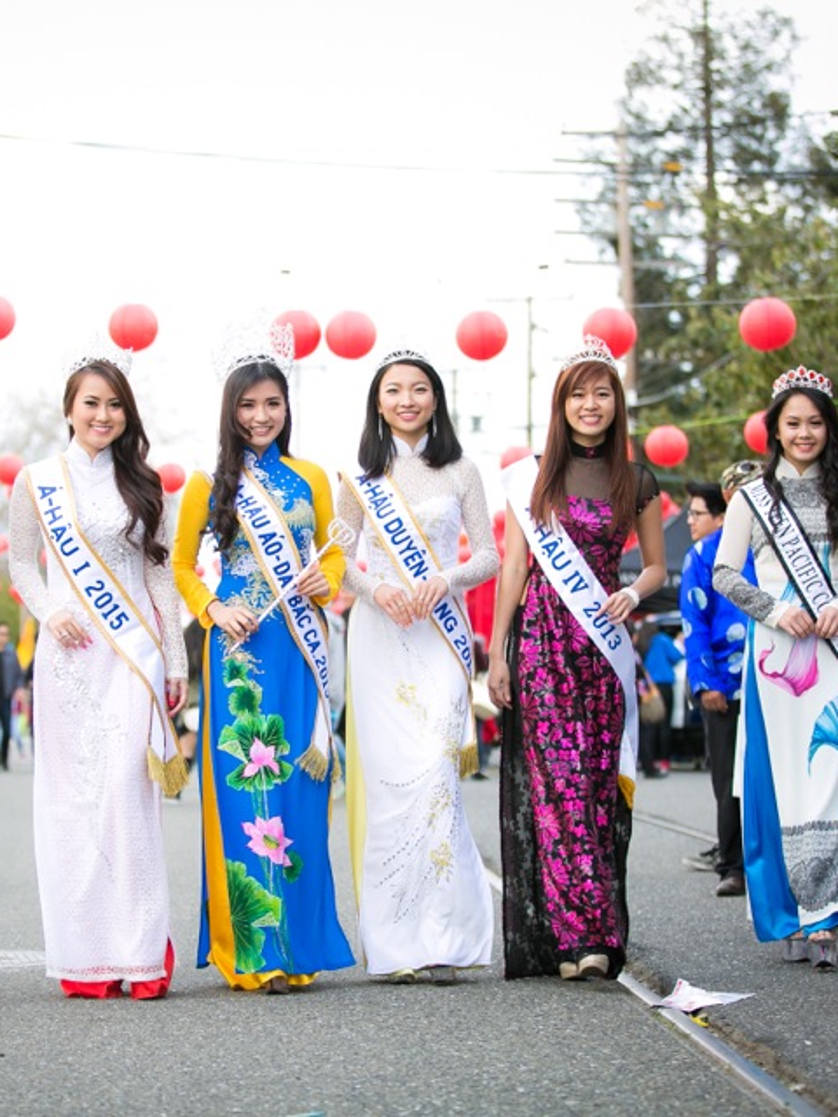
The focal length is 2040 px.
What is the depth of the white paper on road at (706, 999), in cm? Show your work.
Endpoints: (676, 981), (751, 997)
Actual size ≈ 21.6 cm
Size in the image = sqrt((751 - 676)^2 + (997 - 981)^2) = 77 px
Distance from the camera = focal length * actual size / size in the image = 2040 * 21.6 / 77 = 572.3 cm
